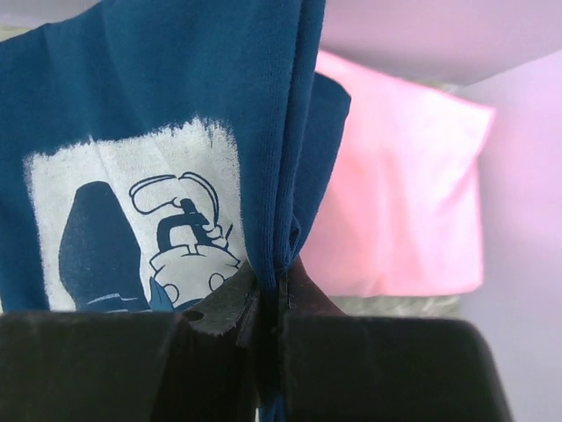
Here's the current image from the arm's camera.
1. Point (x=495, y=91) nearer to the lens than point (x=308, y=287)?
no
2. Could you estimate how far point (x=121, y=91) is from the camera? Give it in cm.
15.0
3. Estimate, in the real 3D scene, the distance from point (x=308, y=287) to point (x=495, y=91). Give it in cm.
33.4
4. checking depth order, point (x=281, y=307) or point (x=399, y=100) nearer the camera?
point (x=281, y=307)
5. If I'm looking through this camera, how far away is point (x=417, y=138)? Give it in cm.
29.6
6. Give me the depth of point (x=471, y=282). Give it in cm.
32.6
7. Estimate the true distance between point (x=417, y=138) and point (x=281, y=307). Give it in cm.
25.6
